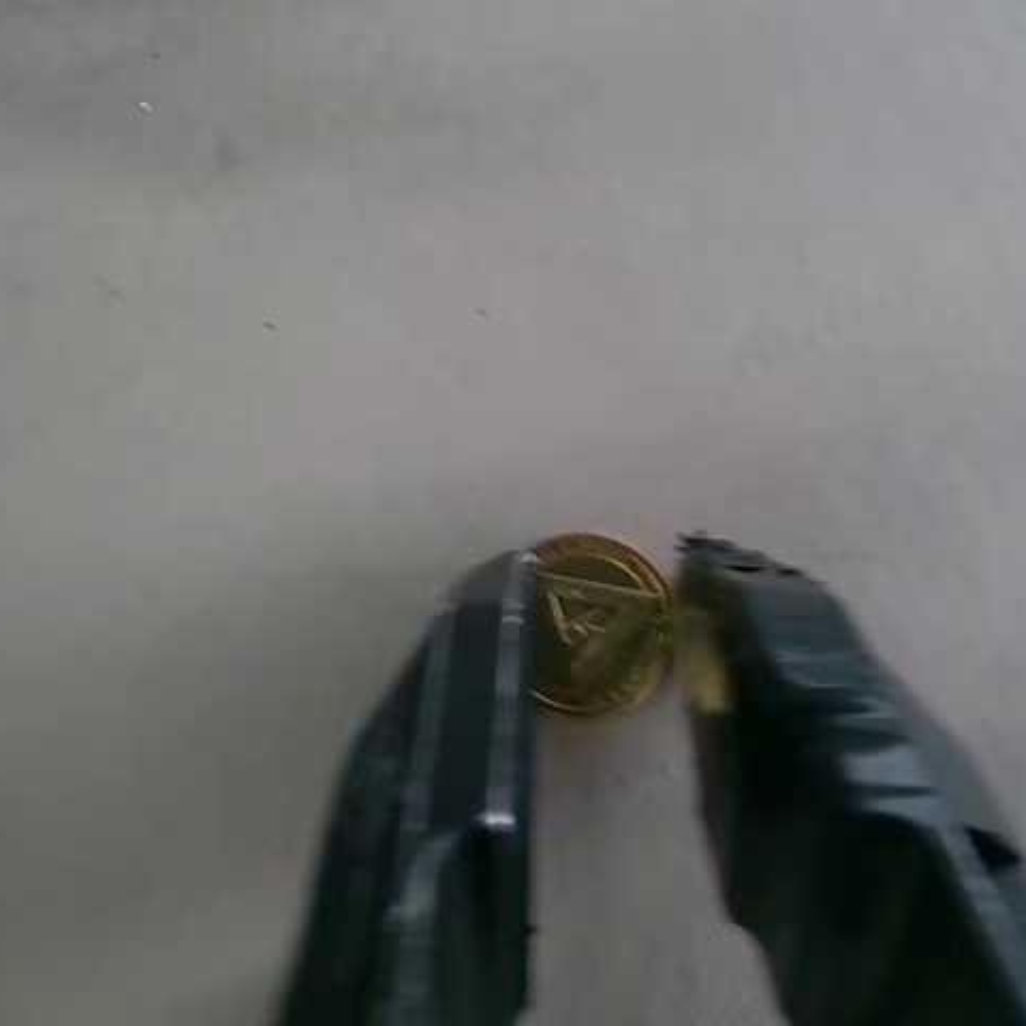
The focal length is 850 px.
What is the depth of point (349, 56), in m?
0.14
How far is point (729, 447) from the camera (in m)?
0.12
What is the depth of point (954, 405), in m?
0.12
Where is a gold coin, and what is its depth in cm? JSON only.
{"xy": [599, 625], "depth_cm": 10.4}
